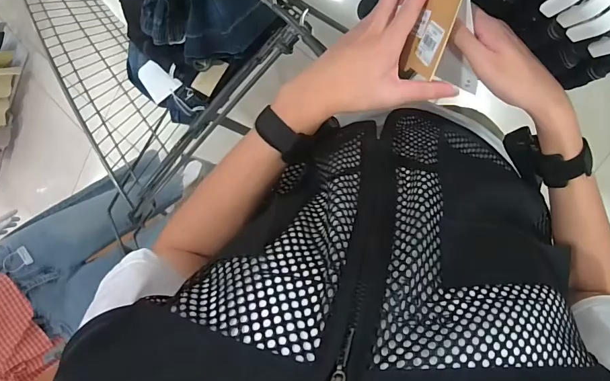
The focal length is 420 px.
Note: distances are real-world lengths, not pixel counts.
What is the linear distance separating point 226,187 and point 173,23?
484 millimetres

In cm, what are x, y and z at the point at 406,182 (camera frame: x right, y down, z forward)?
(8.4, -0.5, 33.7)

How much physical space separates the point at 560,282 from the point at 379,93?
0.794ft

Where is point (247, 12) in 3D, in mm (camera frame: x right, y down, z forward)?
(-101, -307, 667)

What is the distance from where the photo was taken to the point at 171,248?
16.48 inches

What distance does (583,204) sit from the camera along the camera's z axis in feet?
1.13

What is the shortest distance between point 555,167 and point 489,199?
8.9 centimetres

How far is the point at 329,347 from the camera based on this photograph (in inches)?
8.55

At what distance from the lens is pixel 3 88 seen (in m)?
1.52

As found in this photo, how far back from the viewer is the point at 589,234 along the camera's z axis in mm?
349

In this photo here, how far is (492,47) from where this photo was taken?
0.33 metres

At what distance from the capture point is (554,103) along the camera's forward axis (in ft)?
1.06

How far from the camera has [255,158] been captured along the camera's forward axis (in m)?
0.42

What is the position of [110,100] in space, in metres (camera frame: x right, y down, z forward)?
(-0.456, -0.201, 0.875)

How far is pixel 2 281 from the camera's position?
2.202 feet
